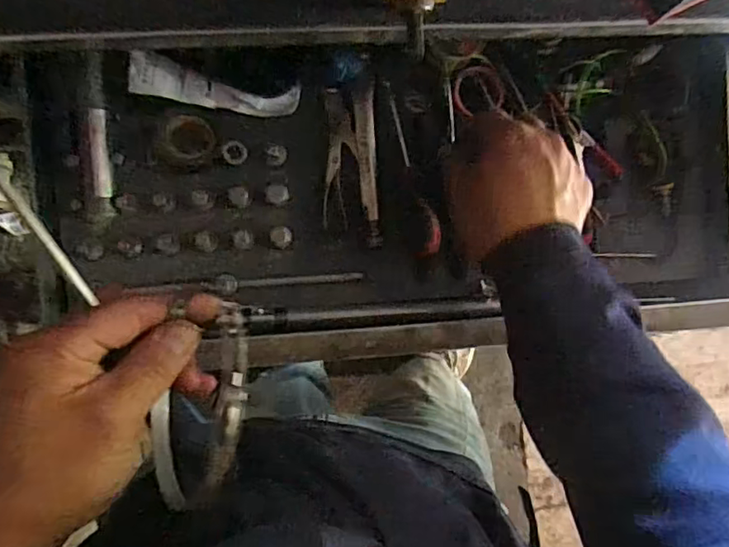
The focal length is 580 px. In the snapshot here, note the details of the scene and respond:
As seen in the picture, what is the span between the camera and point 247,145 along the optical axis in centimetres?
47.0

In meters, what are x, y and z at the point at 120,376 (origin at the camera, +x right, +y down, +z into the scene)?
(-0.118, 0.050, 0.284)

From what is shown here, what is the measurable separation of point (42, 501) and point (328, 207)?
0.995ft

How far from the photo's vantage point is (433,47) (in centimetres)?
47.2

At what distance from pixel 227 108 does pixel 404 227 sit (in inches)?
6.86

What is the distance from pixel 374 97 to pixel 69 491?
0.360 meters

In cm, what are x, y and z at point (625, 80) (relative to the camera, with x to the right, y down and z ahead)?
(22.7, -16.8, 49.2)

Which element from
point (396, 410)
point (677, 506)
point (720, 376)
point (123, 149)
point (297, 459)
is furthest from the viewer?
point (720, 376)

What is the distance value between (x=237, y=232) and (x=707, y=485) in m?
0.363

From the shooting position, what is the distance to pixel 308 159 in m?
0.486

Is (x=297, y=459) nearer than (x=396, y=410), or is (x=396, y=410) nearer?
(x=297, y=459)

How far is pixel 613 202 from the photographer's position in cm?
50.7

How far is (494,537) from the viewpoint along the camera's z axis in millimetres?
379

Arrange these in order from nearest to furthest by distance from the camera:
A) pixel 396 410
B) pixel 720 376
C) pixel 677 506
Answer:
pixel 677 506 → pixel 396 410 → pixel 720 376

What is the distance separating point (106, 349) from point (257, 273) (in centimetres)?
19.4

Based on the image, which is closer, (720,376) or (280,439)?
(280,439)

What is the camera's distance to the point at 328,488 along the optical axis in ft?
1.047

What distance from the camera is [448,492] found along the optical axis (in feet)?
1.289

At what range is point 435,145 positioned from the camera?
49.2 cm

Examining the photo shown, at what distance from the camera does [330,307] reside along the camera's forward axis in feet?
1.626

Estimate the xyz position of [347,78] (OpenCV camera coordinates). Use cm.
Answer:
(-1.4, -16.2, 48.2)

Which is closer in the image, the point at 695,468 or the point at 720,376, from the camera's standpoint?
the point at 695,468

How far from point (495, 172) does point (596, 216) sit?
0.183 metres
